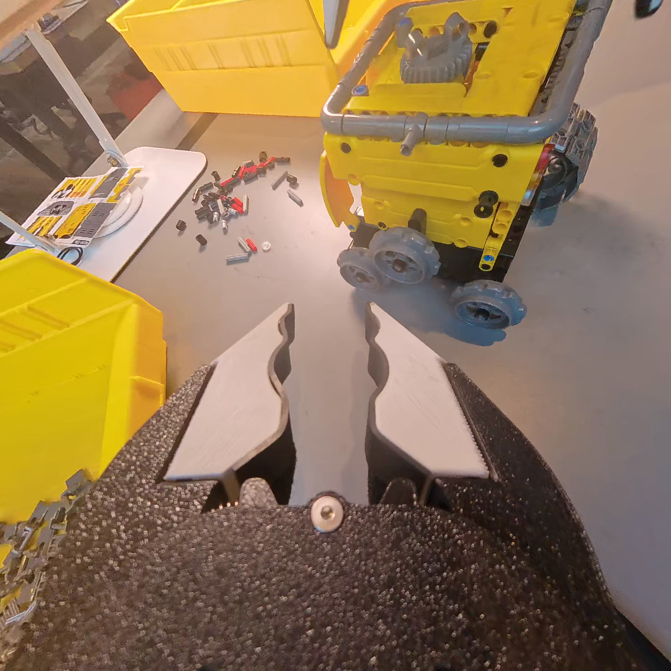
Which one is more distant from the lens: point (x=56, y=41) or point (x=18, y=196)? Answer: Point (x=18, y=196)
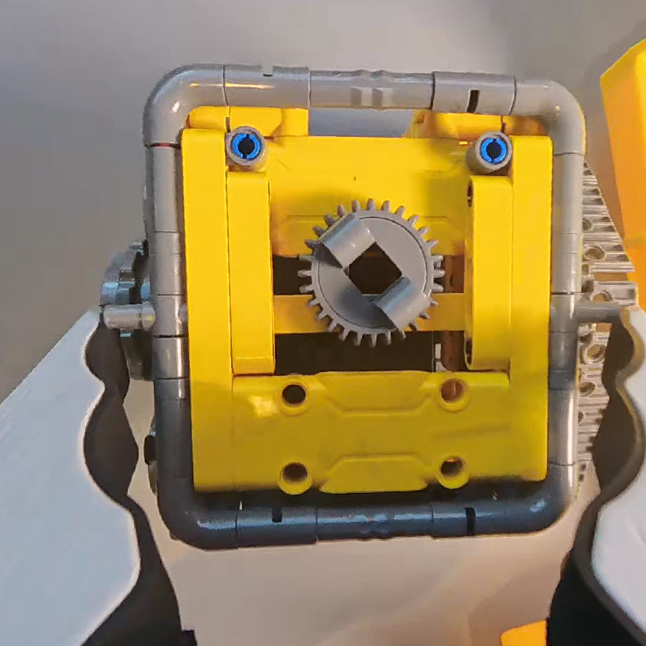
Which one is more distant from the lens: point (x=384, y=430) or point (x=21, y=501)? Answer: Point (x=384, y=430)
